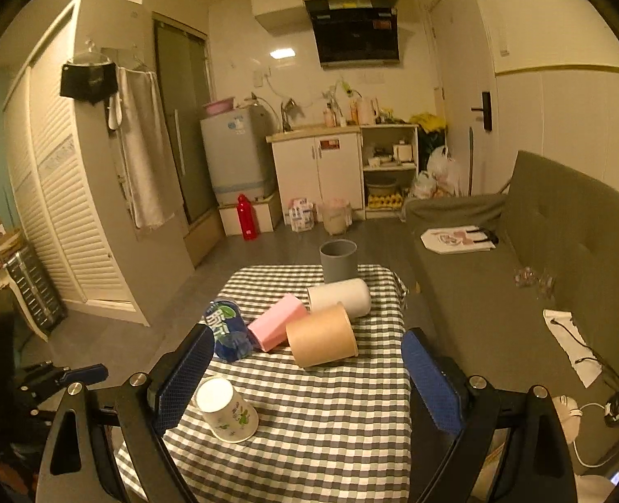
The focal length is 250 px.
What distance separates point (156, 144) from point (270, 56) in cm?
145.2

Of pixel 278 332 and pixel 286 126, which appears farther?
pixel 286 126

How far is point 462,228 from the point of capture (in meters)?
1.075

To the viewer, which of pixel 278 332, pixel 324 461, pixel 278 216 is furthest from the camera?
pixel 278 216

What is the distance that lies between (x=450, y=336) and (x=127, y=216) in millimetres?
1523

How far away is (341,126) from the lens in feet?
6.082

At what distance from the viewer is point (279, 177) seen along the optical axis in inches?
80.46

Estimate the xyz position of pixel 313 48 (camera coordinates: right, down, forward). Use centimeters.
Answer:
(3.5, -187.2, 177.7)

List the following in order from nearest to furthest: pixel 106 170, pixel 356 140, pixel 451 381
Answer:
1. pixel 451 381
2. pixel 106 170
3. pixel 356 140

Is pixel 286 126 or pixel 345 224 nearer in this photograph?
pixel 345 224

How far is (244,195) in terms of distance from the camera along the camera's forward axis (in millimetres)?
2026

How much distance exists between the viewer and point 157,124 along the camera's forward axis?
120.8cm

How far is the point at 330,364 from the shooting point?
1.174 feet

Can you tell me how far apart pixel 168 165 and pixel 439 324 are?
1.682m

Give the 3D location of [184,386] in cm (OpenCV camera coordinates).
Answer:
(-4.7, 5.1, 7.8)

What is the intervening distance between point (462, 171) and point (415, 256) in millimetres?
1140

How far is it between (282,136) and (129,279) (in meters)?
1.509

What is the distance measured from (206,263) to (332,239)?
96.8cm

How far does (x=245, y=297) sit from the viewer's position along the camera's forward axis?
0.538 m

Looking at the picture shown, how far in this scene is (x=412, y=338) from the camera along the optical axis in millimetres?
99

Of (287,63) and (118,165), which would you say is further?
(287,63)

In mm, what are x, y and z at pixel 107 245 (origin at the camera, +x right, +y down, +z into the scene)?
(-1004, -39, 963)

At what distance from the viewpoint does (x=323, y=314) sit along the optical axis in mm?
349
